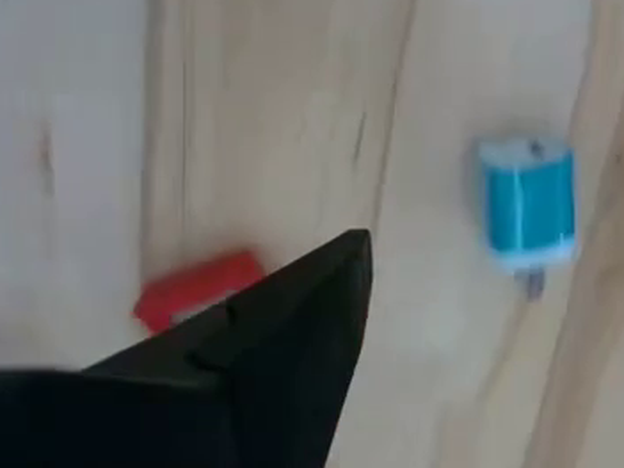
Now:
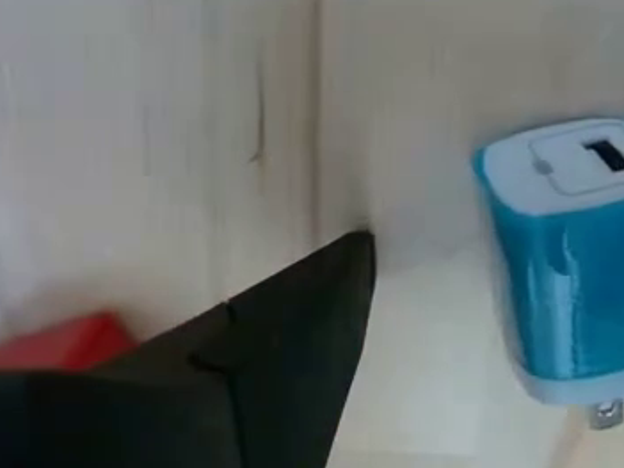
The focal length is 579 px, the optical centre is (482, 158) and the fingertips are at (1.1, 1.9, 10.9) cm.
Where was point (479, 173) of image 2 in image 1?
[469, 153]
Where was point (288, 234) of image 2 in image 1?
[365, 197]
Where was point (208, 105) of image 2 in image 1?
[333, 127]
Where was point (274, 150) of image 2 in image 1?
[365, 151]
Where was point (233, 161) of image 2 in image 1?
[339, 158]
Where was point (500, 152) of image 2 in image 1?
[486, 146]
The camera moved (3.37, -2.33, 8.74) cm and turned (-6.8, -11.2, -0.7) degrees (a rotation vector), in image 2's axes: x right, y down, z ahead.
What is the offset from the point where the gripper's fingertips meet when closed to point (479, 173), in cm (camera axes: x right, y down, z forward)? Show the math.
Same point in image 1: (469, 153)
Lens distortion: small
Without the rotation = (469, 153) rotated by (6.8, 11.2, 0.7) degrees = (584, 84)
Shift in x = 584 - 479 = 105 px
Pixels from centre = 584 - 482 = 102 px
Depth = (focal length * move right - pixels from centre * move ahead) / shift = (579 * 3.37 - 102 * 8.74) / 105 = (1951.23 - 891.48) / 105 = 1059.75 / 105 = 10.1 cm
Right of the camera = (x - centre x) * depth / focal length = (479 - 482) * 10.1 / 579 = -0.1 cm
Down from the camera = (y - centre y) * depth / focal length = (173 - 158) * 10.1 / 579 = 0.3 cm
Offset = (right, down, depth) - fingertips = (-0.1, 0.3, 10.1) - (1.1, 1.9, 10.9) = (-1.2, -1.6, -0.8) cm
If I closed now, would that point be between the fingertips? maybe
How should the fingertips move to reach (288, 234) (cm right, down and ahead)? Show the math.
Same point in image 1: (365, 197)
Lens distortion: small
Without the rotation = (365, 197) rotated by (6.8, 11.2, 0.7) degrees = (480, 127)
Shift in x = 480 - 288 = 192 px
Pixels from centre = 480 - 482 = -2 px
Depth = (focal length * move right - pixels from centre * move ahead) / shift = (579 * 3.37 - (-2) * 8.74) / 192 = (1951.23 - (-17.48)) / 192 = 1968.71 / 192 = 10.3 cm
Right of the camera = (x - centre x) * depth / focal length = (288 - 482) * 10.3 / 579 = -3.5 cm
Down from the camera = (y - centre y) * depth / focal length = (234 - 158) * 10.3 / 579 = 1.4 cm
Offset = (right, down, depth) - fingertips = (-3.5, 1.4, 10.3) - (1.1, 1.9, 10.9) = (-4.6, -0.5, -0.6) cm
If I closed now, would that point be between the fingertips? maybe
